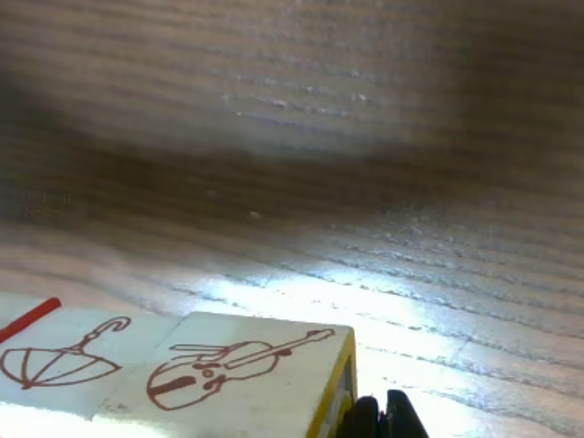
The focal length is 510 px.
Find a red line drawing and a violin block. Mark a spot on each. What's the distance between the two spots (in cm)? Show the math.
Red line drawing: at (255, 357), depth ≈ 9.1 cm
Violin block: at (217, 420), depth ≈ 7.7 cm
Gap in the image plane ≈ 0.7 cm
Depth gap = 9.1 - 7.7 = 1.4 cm
Straight-line distance = √(gap in the image plane² + depth gap²) = √(0.7² + 1.4²) = 1.6 cm
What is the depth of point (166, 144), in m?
0.14
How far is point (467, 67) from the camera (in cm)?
12.5
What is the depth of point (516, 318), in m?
0.14
